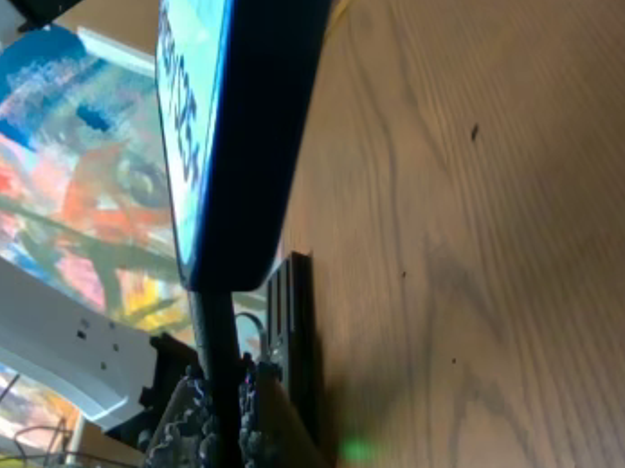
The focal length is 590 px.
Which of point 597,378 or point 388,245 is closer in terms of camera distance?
point 597,378

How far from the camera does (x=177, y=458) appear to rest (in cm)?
6.9

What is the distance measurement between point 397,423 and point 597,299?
6.55 inches

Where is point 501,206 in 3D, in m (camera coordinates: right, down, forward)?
(0.121, -0.019, 0.409)

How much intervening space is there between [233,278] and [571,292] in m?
0.306

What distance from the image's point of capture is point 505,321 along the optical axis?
1.222 feet

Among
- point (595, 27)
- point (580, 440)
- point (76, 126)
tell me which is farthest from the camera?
point (76, 126)

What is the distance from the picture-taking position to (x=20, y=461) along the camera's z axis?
1.550 metres

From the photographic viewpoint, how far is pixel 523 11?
1.498 ft

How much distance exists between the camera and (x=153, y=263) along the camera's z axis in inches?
47.42

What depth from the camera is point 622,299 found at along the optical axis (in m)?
0.312

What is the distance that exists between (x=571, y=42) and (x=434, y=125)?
13.1 cm

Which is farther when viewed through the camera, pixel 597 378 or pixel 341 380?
pixel 341 380

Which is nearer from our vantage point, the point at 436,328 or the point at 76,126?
the point at 436,328

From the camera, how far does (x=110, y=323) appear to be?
43.4 cm

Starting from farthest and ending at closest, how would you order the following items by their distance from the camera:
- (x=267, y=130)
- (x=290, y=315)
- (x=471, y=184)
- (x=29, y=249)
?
(x=29, y=249)
(x=290, y=315)
(x=471, y=184)
(x=267, y=130)

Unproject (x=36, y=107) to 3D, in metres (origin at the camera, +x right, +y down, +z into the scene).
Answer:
(-0.462, -0.213, 0.914)

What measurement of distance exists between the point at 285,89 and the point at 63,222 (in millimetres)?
1164

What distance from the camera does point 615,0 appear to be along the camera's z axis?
38.1 centimetres

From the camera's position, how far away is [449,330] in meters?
0.413

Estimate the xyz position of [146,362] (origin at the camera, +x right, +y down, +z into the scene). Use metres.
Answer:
(-0.127, 0.099, 0.439)

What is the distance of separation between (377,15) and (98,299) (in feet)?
2.996

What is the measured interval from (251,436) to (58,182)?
1.078 meters
